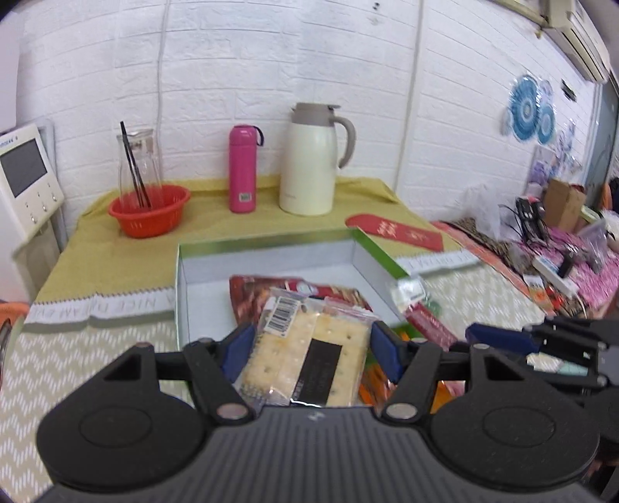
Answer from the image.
Estimate depth: point <431, 76>. Measure in centimeters. -> 69.8 centimetres
what's the real distance point <401, 110> to point <430, 220>
Measure in centimeters. -> 42.6 centimetres
Distance of point <401, 110> from the lens? Measure in centimeters. -> 73.5 centimetres
Estimate how far from the lens point <93, 175> is. Measure in centimeters. -> 51.5 centimetres
Which sits further from the lens, point <430, 220> or point <325, 432>? -> point <430, 220>
Please tell me whether point <226, 165> or point <193, 275> is farther from the camera. -> point <226, 165>
How far from point <93, 175> is point <193, 275>? Measure in centimeters. -> 44.4 centimetres
